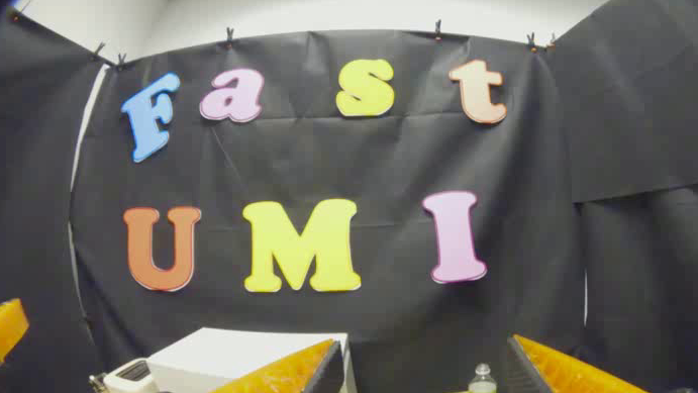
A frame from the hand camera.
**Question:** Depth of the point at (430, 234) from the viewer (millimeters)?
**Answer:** 896 millimeters

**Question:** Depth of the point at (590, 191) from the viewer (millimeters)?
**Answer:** 785 millimeters

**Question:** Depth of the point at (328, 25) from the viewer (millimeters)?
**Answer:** 1163 millimeters

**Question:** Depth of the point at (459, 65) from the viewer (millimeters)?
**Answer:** 1011 millimeters

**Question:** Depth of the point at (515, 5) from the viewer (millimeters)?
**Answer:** 1199 millimeters

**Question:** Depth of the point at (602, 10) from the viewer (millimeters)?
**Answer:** 651 millimeters

